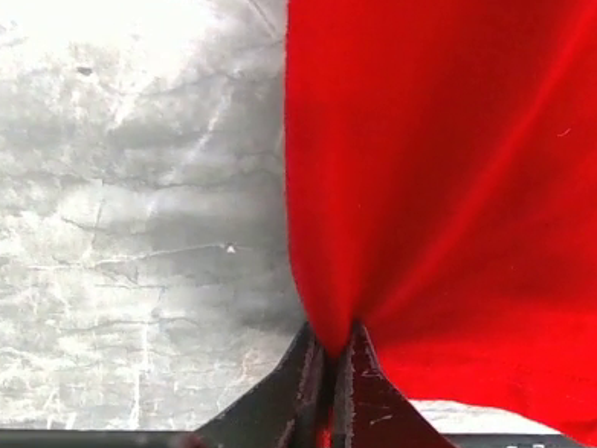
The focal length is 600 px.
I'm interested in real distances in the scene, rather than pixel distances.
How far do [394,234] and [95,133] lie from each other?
58 mm

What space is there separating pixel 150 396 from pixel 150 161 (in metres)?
0.082

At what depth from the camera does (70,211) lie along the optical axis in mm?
119

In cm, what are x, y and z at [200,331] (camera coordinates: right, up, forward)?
(-2.3, -2.6, 14.7)

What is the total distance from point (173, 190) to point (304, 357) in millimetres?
40

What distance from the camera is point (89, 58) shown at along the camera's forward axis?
3.83 inches

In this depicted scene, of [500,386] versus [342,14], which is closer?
[342,14]

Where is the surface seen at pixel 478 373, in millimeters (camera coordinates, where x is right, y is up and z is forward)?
(49, -41, 157)

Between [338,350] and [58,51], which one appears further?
[338,350]

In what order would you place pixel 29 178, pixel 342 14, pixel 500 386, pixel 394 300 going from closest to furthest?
pixel 342 14
pixel 29 178
pixel 394 300
pixel 500 386

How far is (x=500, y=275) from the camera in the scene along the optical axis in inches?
5.19

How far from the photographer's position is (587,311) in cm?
13.8

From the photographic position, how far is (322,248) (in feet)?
0.401

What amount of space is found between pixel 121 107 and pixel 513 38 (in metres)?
0.065

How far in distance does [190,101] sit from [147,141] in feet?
0.037

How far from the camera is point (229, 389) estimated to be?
0.166 meters

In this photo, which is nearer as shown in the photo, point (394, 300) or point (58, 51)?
point (58, 51)

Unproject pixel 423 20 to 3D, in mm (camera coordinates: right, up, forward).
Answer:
(19, 31, 93)

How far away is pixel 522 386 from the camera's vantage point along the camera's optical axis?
6.41 inches

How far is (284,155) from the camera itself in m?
0.108

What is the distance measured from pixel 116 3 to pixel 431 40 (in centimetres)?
4.7

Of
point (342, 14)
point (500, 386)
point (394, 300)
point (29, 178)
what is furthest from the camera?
point (500, 386)

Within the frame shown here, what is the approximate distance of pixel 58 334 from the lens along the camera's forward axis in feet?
0.475
